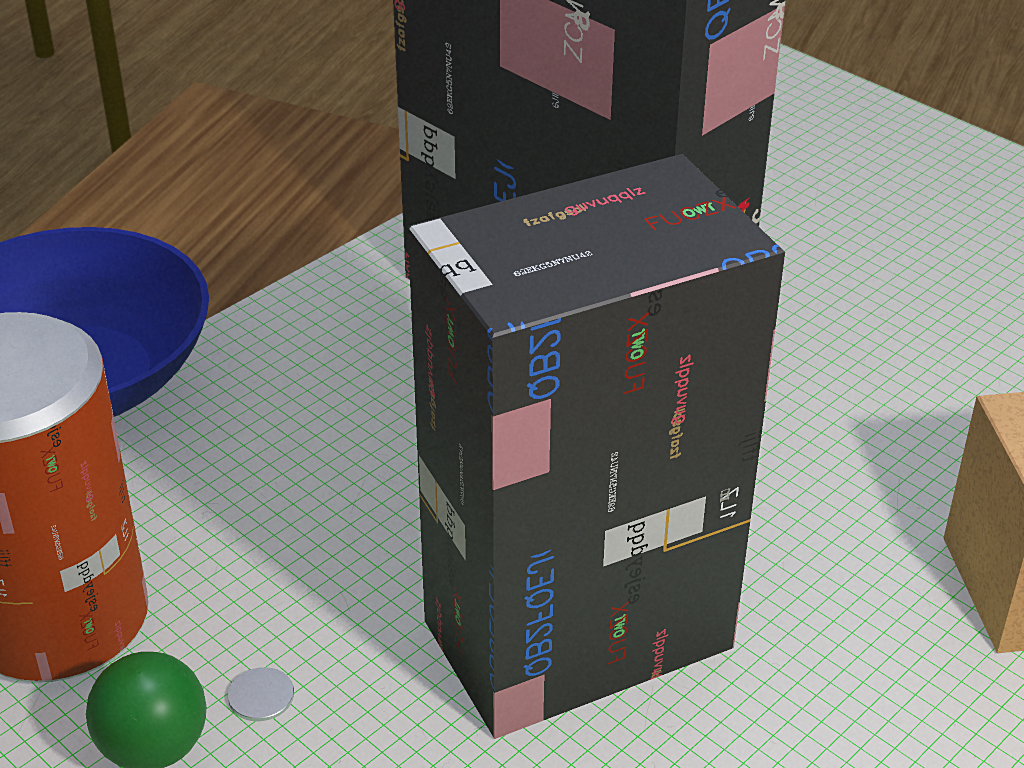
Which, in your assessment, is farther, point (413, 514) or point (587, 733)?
point (413, 514)

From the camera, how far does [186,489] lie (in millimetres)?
685

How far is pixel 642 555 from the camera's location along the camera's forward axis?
22.18 inches

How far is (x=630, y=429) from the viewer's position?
1.717 ft

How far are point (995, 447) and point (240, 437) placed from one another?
1.001 feet

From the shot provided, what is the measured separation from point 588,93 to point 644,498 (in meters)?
0.179

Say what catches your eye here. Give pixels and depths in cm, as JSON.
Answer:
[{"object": "bowl", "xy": [112, 300], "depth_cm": 76.3}, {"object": "ball", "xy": [146, 710], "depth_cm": 55.3}]

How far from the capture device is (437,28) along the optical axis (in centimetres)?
69.3

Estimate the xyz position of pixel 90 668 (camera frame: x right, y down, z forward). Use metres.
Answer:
(-0.150, 0.102, 0.605)

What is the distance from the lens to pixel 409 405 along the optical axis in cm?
72.6

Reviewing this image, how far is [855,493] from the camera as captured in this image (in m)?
0.685

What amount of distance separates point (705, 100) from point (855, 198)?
9.69 inches

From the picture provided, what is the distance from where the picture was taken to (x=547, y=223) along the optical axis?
0.517 meters

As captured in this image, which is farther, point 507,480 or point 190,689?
point 190,689

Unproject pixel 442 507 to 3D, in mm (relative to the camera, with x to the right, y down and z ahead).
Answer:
(-23, 41, 567)

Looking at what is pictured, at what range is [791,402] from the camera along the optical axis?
728 mm

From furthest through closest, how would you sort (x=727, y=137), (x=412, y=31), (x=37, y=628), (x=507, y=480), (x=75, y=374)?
(x=412, y=31), (x=727, y=137), (x=37, y=628), (x=75, y=374), (x=507, y=480)

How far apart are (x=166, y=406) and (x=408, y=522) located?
5.04 inches
